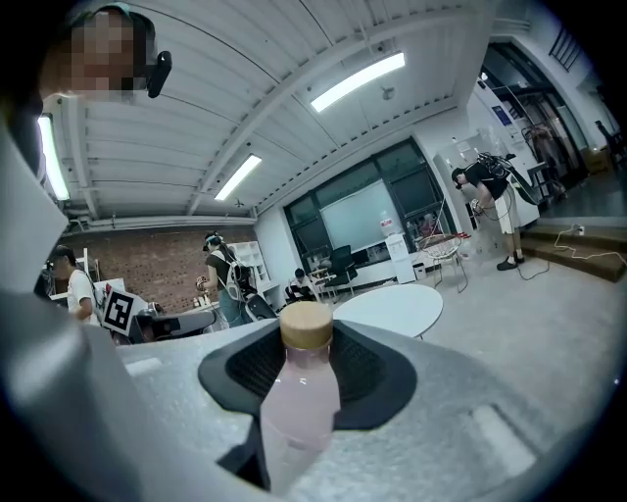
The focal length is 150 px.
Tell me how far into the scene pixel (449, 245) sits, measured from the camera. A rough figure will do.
About 2.0 meters.

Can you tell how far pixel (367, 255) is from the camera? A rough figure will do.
About 3.2 meters.

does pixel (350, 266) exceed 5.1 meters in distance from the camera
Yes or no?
No.

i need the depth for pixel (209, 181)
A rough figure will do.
About 2.1 meters.

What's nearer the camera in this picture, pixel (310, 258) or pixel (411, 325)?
Pixel (411, 325).

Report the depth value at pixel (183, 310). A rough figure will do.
About 2.2 meters.

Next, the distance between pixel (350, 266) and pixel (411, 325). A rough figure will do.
About 2.1 meters.

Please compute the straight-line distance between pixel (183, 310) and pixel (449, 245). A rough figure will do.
About 5.0 meters.

